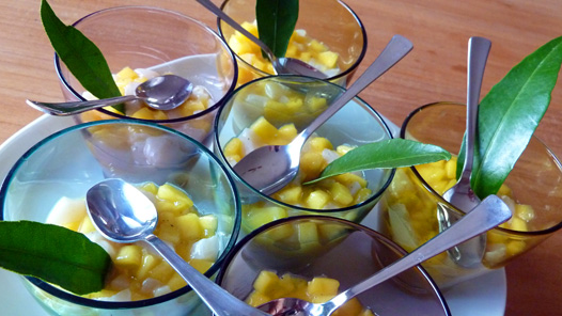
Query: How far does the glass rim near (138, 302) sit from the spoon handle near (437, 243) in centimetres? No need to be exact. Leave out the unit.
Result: 11
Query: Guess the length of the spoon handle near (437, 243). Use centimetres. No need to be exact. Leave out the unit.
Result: 8
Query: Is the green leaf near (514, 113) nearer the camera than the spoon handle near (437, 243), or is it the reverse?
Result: spoon handle
